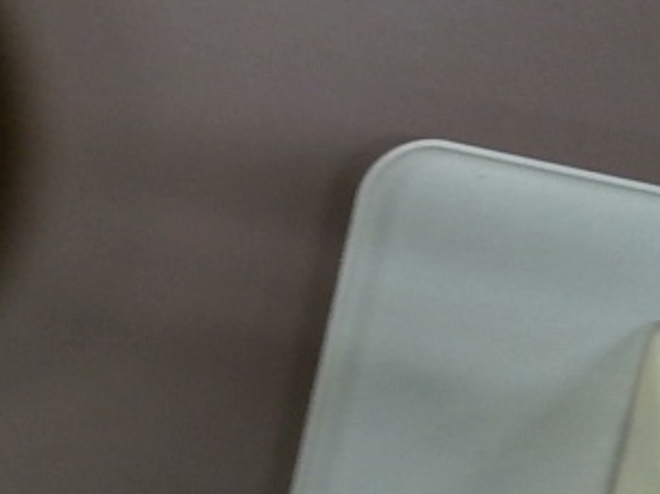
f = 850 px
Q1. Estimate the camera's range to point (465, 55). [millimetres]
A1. 386

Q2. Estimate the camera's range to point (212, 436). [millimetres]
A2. 442

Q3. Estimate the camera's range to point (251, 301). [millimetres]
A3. 421

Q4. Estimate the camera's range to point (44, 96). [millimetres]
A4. 400

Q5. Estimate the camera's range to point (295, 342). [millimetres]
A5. 426

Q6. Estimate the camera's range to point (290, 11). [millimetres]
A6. 385

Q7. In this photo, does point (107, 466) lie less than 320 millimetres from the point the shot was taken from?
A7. No

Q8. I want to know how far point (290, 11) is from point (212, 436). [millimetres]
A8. 219

